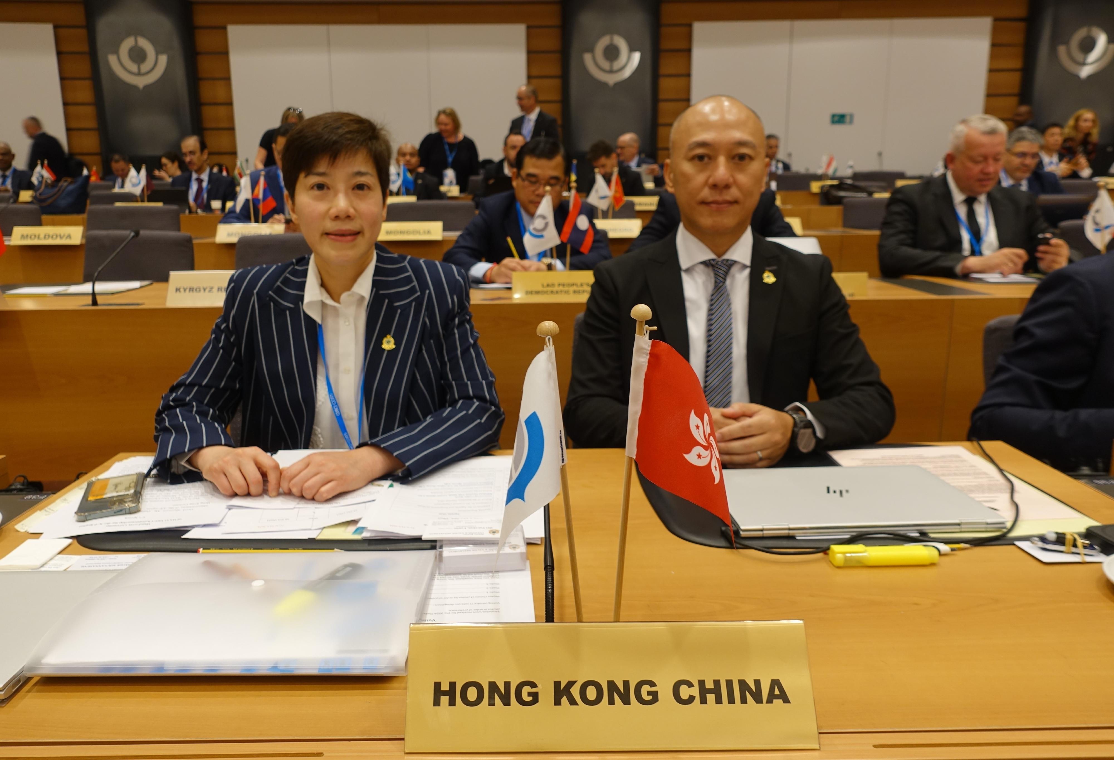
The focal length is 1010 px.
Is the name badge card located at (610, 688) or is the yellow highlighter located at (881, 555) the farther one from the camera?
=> The yellow highlighter
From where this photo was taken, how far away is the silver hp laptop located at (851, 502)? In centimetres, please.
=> ~111.6 cm
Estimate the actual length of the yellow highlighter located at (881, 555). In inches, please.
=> ~4.4 in
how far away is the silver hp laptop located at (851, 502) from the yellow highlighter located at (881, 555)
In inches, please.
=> ~4.7 in
